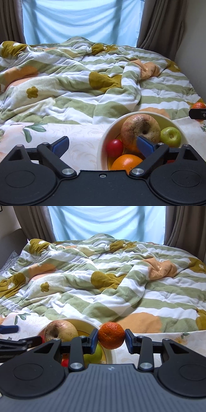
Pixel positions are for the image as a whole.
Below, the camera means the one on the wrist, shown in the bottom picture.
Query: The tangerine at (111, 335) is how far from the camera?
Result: Roughly 12.4 centimetres from the viewpoint.
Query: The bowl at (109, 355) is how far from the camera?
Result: Roughly 20.6 centimetres from the viewpoint.
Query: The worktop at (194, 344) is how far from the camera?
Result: Roughly 20.3 centimetres from the viewpoint.
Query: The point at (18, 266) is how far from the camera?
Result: Roughly 82.8 centimetres from the viewpoint.
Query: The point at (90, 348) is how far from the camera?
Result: Roughly 9.6 centimetres from the viewpoint.
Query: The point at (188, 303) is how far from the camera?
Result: Roughly 46.9 centimetres from the viewpoint.
